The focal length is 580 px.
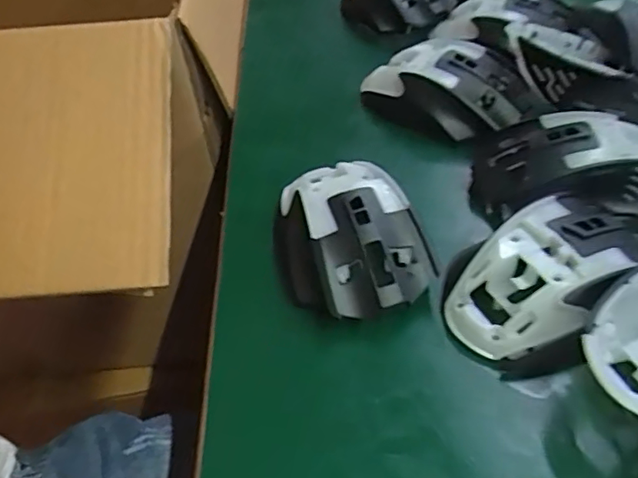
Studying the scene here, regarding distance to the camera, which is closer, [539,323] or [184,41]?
[539,323]

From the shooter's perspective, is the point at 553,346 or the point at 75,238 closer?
the point at 553,346

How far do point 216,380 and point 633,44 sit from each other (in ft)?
1.085

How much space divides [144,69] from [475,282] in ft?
0.797

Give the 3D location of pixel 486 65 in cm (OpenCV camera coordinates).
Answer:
(10.8, -11.2, 37.6)

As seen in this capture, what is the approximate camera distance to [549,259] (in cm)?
26.4

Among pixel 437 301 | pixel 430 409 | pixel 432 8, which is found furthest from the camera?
pixel 432 8

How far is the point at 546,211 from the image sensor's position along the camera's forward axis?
27.8 cm

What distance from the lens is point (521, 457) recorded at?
0.235 metres

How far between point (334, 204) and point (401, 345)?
0.078 m

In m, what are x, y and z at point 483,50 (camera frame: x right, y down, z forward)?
(0.108, -0.124, 0.382)

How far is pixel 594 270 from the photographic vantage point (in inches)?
9.98

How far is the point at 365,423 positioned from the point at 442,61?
9.24 inches

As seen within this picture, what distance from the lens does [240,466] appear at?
0.842 feet

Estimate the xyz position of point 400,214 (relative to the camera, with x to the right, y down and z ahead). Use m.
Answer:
(0.041, -0.013, 0.294)

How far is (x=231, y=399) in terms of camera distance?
0.283 metres

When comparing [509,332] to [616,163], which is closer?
[509,332]

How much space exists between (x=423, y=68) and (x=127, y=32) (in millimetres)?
191

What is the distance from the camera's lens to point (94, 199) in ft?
1.128

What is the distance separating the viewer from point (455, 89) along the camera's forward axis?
0.369 meters

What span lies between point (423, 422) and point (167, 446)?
0.564ft

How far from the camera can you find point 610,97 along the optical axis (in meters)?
0.337

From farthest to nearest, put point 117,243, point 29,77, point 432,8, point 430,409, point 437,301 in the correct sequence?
point 432,8 > point 29,77 > point 117,243 > point 437,301 > point 430,409
